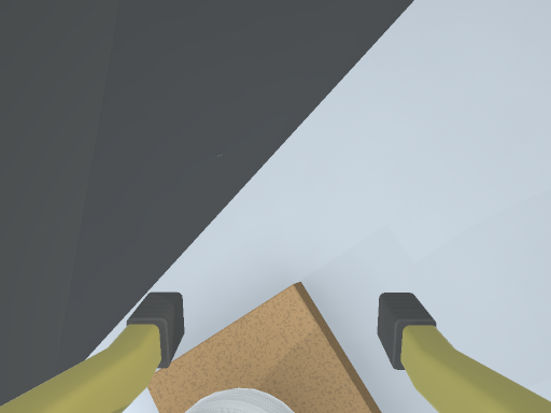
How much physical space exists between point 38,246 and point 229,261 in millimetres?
1410

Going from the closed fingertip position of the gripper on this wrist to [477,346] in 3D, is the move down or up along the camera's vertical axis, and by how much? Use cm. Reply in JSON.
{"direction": "down", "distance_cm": 3.7}

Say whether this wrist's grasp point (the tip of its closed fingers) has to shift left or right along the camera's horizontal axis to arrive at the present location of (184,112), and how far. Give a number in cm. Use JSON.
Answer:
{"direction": "left", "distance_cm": 6.1}

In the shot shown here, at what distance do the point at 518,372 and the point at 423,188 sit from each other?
3.93 inches

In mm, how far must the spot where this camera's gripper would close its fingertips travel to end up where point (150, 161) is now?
167

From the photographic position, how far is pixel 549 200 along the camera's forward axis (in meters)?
0.190

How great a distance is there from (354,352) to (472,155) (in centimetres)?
12.2

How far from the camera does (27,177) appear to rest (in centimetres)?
141.6

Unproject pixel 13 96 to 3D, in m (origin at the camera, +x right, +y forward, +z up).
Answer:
(-1.027, 1.486, 0.432)

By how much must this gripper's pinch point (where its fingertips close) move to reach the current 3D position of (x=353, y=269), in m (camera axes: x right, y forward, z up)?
(0.041, 0.090, -0.001)

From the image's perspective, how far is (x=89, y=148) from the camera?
1369 millimetres

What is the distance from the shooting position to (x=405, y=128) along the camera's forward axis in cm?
21.2

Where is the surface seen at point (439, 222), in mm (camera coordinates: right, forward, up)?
(87, 201, -8)

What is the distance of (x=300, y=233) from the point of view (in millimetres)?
217

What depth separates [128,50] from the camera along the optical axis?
0.264m

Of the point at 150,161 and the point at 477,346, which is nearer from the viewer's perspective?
the point at 477,346

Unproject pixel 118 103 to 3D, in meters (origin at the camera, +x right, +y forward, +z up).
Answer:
(-0.107, 0.259, 0.070)

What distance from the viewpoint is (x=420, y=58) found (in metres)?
0.215

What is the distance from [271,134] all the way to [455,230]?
11.6 cm

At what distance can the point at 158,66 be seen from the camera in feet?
0.840

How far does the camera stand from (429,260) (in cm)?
19.9

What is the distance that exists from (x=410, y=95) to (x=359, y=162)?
0.155 ft

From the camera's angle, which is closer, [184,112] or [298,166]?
[298,166]

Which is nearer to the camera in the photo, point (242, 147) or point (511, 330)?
point (511, 330)

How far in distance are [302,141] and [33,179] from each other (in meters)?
1.497
